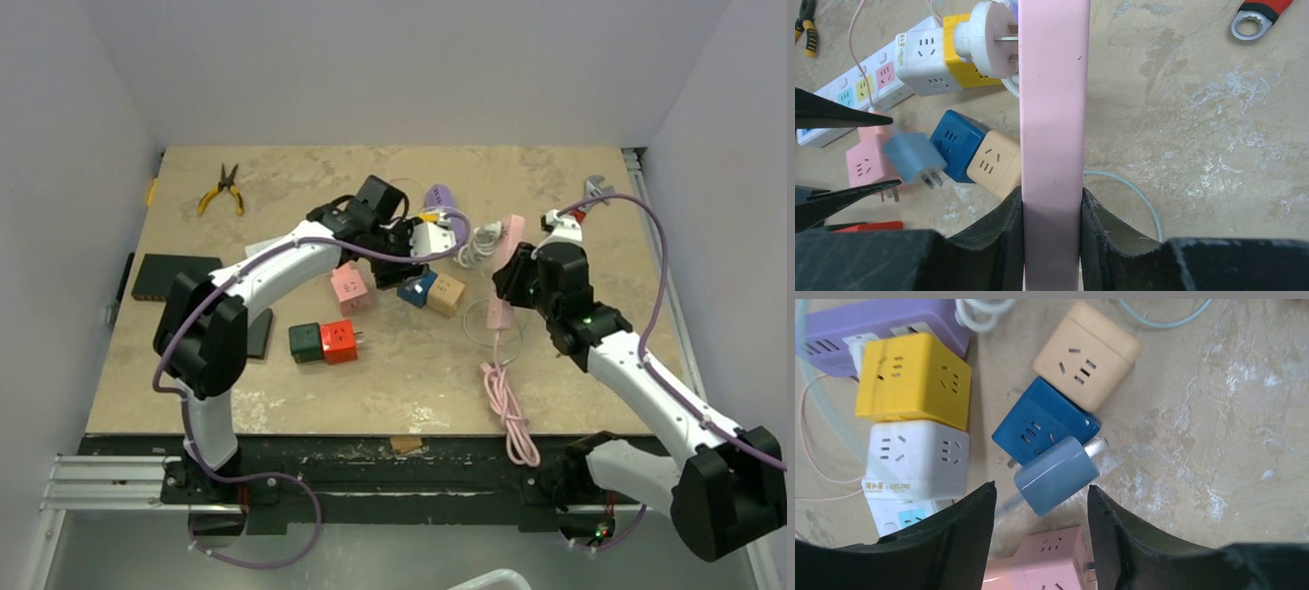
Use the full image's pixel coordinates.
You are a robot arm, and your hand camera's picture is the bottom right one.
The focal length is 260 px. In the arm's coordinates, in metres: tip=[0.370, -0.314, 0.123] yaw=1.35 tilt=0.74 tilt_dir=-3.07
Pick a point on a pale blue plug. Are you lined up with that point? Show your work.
Pale blue plug: at (1056, 475)
Going straight down, the gripper lands at: (1042, 489)
Error right in the image ≈ 0.008 m
Error up in the image ≈ 0.009 m
Image right, in the arm's axes = (cos(yaw), sin(yaw)) = (cos(1.35), sin(1.35)) = (0.219, 0.976)
Image up, in the arm's axes = (-sin(yaw), cos(yaw)) = (-0.976, 0.219)
Move = error right * image right + error up * image up = 0.008 * (0.219, 0.976) + 0.009 * (-0.976, 0.219) = (-0.007, 0.010) m
New position = tip + move = (0.370, -0.314) + (-0.007, 0.010) = (0.363, -0.304) m
Length of the move = sqrt((-0.007)^2 + 0.010^2) = 0.012 m
Lined up (within 0.02 m)? 0.012 < 0.02, so yes
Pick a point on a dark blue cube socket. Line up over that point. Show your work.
Dark blue cube socket: at (1040, 429)
Going straight down, the gripper lands at: (1042, 489)
Error right in the image ≈ -0.013 m
Error up in the image ≈ 0.031 m
Image right, in the arm's axes = (cos(yaw), sin(yaw)) = (cos(1.35), sin(1.35)) = (0.219, 0.976)
Image up, in the arm's axes = (-sin(yaw), cos(yaw)) = (-0.976, 0.219)
Move = error right * image right + error up * image up = -0.013 * (0.219, 0.976) + 0.031 * (-0.976, 0.219) = (-0.033, -0.006) m
New position = tip + move = (0.370, -0.314) + (-0.033, -0.006) = (0.337, -0.320) m
Length of the move = sqrt((-0.033)^2 + (-0.006)^2) = 0.034 m
Already lined up (within 0.02 m)? 0.034 >= 0.02, so no
